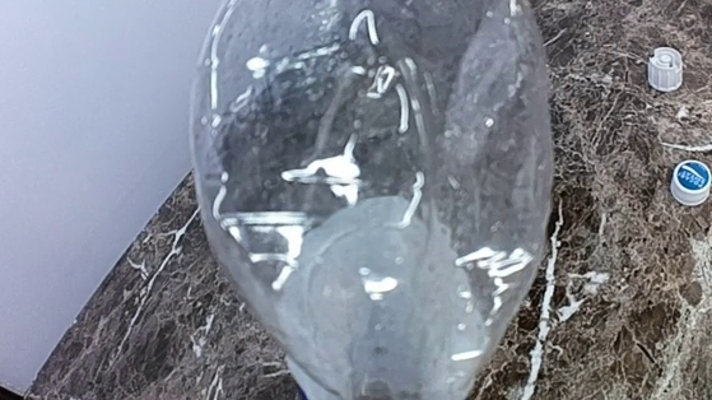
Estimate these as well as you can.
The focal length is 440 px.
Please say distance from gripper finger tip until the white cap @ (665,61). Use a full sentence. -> The white cap @ (665,61) sits 350 millimetres from the gripper's fingertips.
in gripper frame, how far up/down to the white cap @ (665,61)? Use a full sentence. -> The up/down offset of the white cap @ (665,61) from the tool axis, in the gripper frame, is 22 millimetres up.
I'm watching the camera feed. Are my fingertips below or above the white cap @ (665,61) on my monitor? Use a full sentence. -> In the photo, the fingertips are below the white cap @ (665,61).
